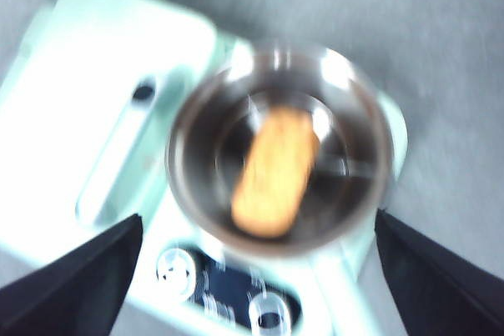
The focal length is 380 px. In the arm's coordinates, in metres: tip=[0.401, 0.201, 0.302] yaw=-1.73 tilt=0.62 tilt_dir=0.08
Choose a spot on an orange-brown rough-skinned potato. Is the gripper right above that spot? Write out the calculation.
Orange-brown rough-skinned potato: at (274, 173)
Spot straight below the gripper: (290, 224)
Offset right in the picture ≈ -0.010 m
Offset up in the picture ≈ 0.033 m
Picture right, in the arm's axes = (cos(yaw), sin(yaw)) = (cos(-1.73), sin(-1.73)) = (-0.159, -0.987)
Picture up, in the arm's axes = (-sin(yaw), cos(yaw)) = (0.987, -0.159)
Move = offset right × picture right + offset up × picture up = -0.010 × (-0.159, -0.987) + 0.033 × (0.987, -0.159) = (0.034, 0.005) m
New position = tip + move = (0.401, 0.201) + (0.034, 0.005) = (0.435, 0.206) m
Distance to move = √(0.034² + 0.005²) = 0.034 m
Lined up (within 0.02 m)? 0.034 ≥ 0.02, so no
